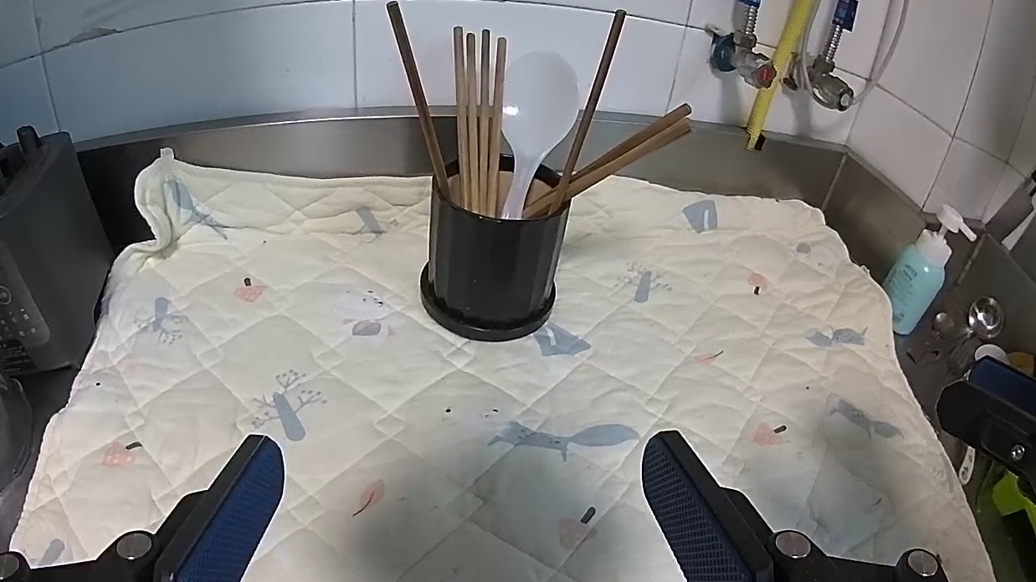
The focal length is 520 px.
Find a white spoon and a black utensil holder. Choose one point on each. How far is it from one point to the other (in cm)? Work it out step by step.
White spoon: at (540, 113), depth: about 39.6 cm
Black utensil holder: at (489, 275), depth: about 36.9 cm
Difference in the image plane: about 14.0 cm
Depth difference = 39.6 - 36.9 = 2.7 cm
Distance = sqrt(difference in the image plane^2 + depth difference^2) = sqrt(14.0^2 + 2.7^2) = 14.3 cm
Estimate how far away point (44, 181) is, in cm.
29.9
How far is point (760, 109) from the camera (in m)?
0.505
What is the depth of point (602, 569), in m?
0.268
